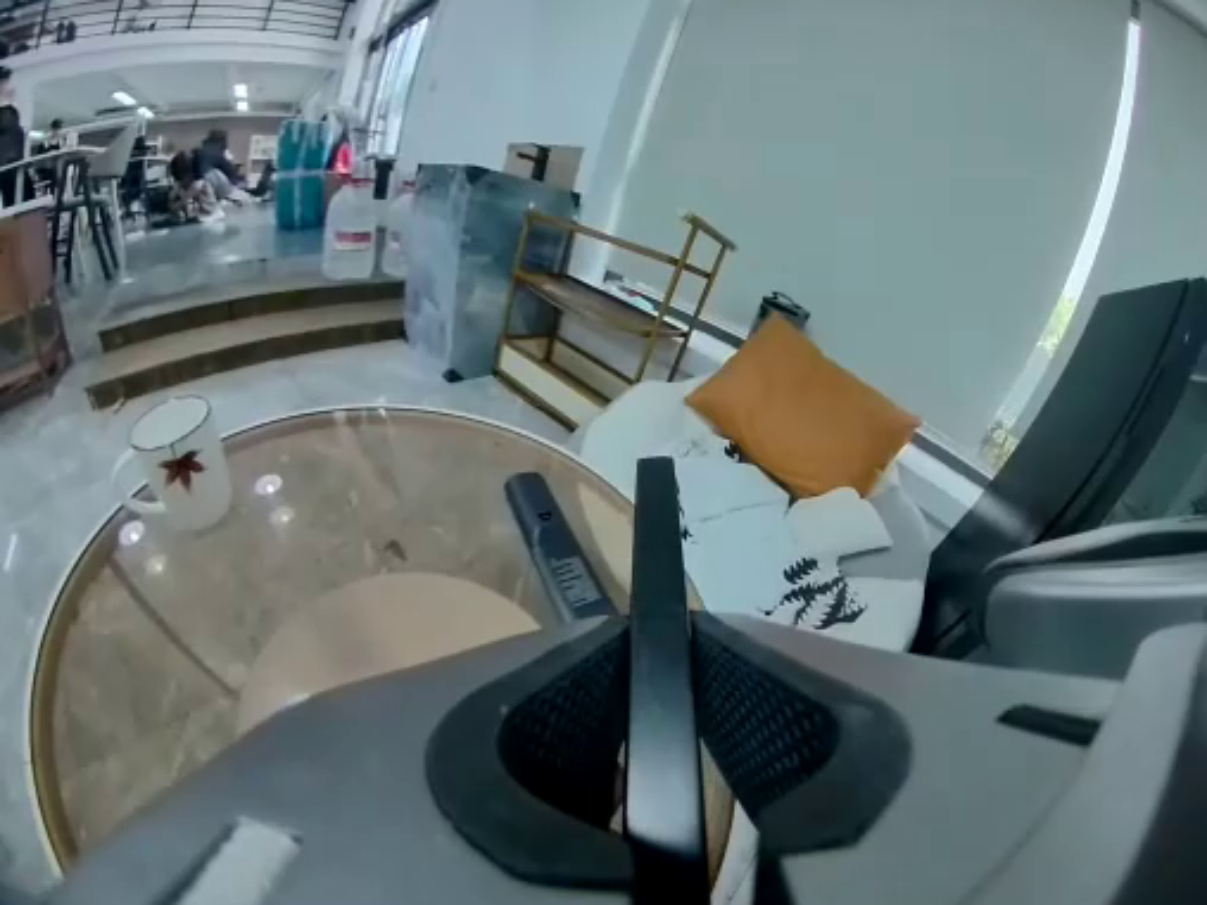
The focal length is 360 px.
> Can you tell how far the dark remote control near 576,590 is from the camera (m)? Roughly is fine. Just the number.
0.28
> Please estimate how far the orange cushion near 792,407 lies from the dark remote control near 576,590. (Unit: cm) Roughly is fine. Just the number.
79
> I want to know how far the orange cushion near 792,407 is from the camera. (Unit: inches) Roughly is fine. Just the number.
36
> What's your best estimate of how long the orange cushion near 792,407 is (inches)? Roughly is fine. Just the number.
20
